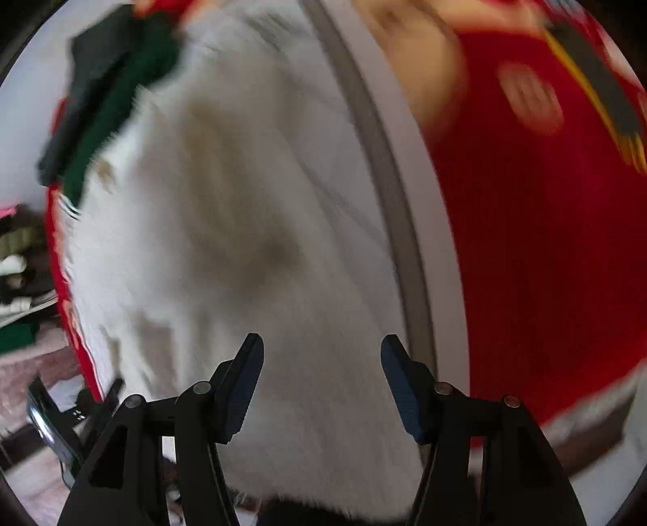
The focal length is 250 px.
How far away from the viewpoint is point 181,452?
0.134 feet

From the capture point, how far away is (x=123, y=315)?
16.5 centimetres

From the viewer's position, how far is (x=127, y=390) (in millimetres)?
195

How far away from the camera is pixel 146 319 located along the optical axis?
0.159 m

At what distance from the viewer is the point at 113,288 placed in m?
0.166

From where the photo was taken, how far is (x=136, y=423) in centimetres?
4.6
